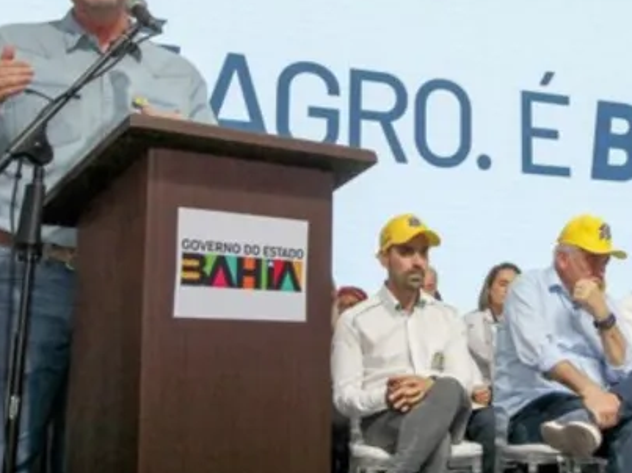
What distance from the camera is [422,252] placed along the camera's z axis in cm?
344

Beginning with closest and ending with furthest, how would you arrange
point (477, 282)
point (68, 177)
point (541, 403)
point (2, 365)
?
point (68, 177)
point (2, 365)
point (541, 403)
point (477, 282)

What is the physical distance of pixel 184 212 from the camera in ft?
4.87

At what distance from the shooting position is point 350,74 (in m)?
4.14

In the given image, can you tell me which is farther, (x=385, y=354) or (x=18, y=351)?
(x=385, y=354)

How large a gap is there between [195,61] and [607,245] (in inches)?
64.9

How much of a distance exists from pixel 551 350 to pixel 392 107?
4.51 ft

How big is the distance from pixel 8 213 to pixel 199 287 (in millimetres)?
919

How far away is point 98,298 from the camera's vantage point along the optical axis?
1693mm

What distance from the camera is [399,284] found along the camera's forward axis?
3.36 m

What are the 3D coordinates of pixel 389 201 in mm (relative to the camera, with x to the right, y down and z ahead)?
(294, -140, 4128)

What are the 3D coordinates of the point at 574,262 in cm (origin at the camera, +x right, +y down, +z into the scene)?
(86, 9, 341)

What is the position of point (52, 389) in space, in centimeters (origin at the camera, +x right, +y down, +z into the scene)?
(-50, 29, 208)

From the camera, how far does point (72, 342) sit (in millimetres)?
1853

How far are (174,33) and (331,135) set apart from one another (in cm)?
70

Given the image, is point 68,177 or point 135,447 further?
point 68,177

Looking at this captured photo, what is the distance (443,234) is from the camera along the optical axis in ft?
13.8

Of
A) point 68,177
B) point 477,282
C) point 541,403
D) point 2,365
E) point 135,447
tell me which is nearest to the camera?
point 135,447

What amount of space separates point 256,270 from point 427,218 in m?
2.72

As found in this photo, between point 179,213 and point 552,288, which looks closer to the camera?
point 179,213

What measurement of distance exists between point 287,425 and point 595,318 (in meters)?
1.98

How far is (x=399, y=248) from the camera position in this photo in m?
3.40

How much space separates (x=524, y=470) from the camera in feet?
12.1
